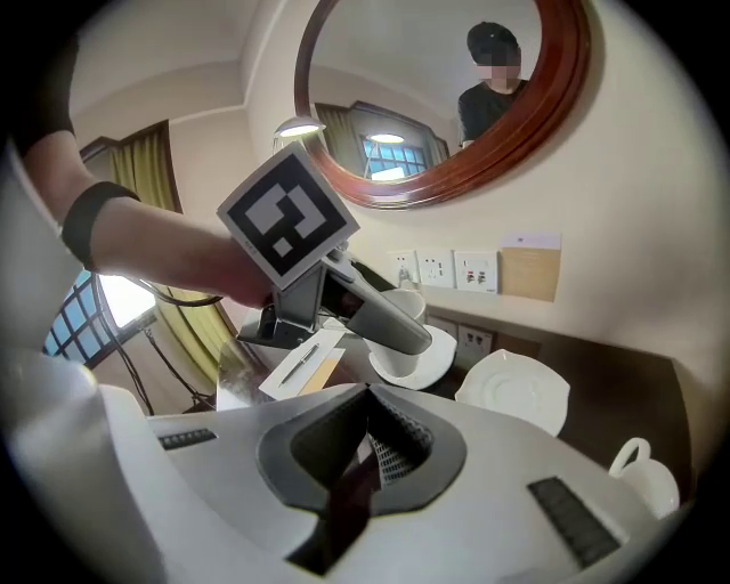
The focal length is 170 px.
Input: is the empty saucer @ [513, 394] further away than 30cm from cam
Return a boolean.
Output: False
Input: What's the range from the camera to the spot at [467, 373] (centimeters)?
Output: 23.0cm.
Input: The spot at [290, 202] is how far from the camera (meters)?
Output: 0.082m.
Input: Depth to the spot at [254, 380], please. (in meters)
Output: 0.344m.
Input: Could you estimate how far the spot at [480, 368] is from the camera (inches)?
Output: 8.5in.
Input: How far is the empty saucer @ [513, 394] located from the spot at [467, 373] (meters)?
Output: 0.075m.
